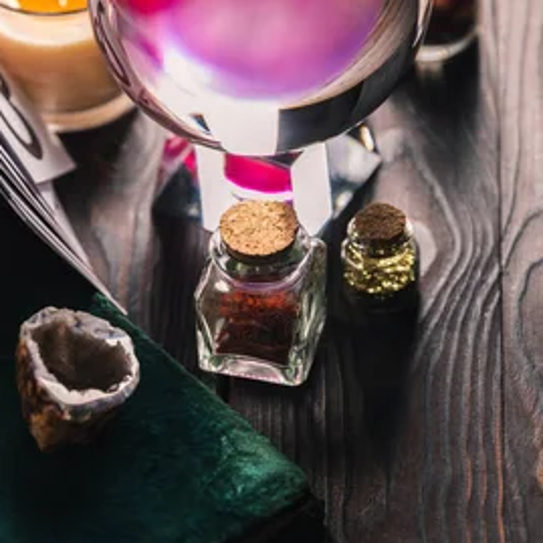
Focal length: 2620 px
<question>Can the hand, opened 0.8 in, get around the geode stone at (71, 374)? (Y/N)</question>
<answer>N</answer>
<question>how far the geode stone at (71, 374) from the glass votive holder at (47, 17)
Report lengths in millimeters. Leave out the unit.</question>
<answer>139</answer>
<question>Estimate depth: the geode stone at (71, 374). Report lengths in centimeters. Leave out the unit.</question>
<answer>72.8</answer>
